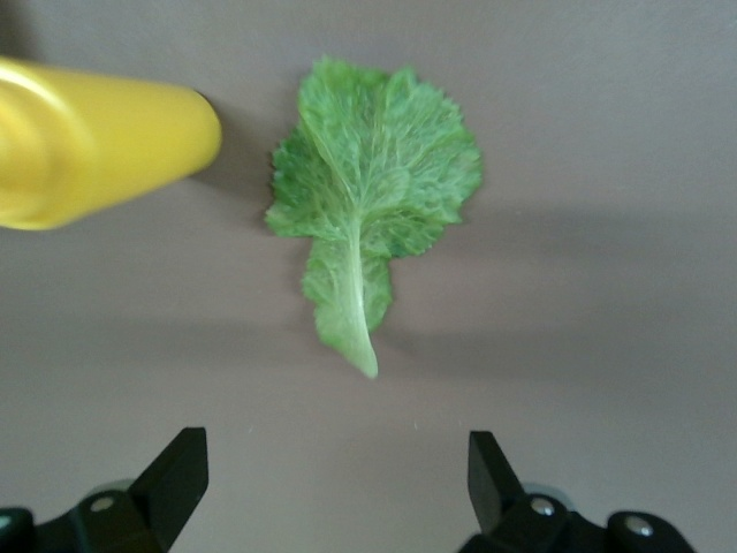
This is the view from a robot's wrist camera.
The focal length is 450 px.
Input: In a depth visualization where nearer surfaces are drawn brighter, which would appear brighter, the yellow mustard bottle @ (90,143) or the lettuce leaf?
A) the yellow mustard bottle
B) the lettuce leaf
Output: A
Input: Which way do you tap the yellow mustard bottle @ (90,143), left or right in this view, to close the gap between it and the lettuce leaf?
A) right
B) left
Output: A
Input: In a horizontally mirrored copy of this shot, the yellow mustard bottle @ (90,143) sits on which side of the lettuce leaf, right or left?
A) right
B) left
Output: A
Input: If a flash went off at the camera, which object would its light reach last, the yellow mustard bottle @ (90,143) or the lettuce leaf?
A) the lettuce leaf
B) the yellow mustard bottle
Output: A
